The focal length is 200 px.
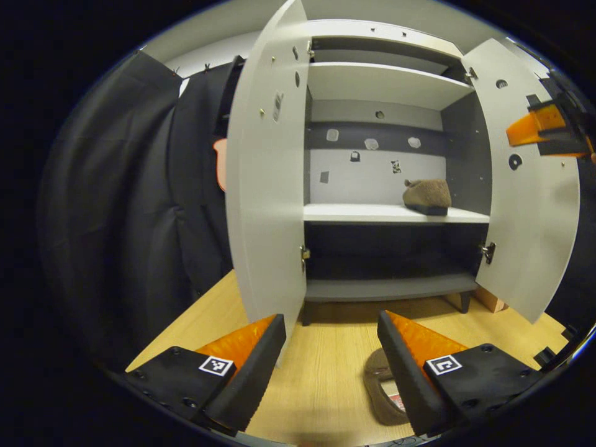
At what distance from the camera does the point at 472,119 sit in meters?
0.318

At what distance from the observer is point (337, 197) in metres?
0.604

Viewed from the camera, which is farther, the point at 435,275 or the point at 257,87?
the point at 435,275

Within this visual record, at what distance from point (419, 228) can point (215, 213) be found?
33.31 inches

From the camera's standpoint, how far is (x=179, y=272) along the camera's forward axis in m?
0.811

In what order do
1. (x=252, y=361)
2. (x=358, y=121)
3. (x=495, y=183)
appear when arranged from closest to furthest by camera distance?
(x=252, y=361) < (x=495, y=183) < (x=358, y=121)

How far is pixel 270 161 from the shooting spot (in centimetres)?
21.7

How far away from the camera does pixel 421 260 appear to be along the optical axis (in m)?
0.552

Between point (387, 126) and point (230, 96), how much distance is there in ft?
2.594

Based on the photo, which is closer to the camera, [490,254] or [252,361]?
[252,361]

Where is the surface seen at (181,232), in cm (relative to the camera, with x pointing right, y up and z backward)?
(-55.6, -4.5, -82.5)

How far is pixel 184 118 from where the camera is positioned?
31.29 inches

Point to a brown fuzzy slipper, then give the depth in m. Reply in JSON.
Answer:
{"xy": [426, 197], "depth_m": 0.367}

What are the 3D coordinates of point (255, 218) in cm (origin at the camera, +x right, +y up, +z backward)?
(-4.0, 0.5, -18.4)

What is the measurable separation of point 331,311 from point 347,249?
9.39 inches

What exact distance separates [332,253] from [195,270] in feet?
2.220

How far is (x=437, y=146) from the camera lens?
51.0 cm

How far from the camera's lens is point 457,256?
471mm
